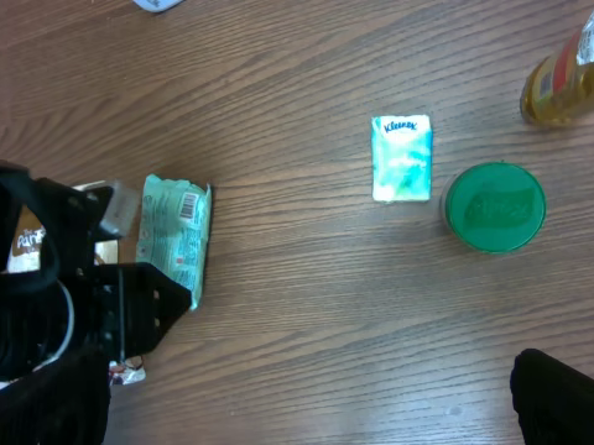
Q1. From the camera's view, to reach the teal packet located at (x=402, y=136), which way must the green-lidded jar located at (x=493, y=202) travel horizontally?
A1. left

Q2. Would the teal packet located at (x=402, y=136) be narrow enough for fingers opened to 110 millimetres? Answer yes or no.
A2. yes

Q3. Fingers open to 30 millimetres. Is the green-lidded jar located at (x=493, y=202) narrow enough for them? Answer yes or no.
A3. no

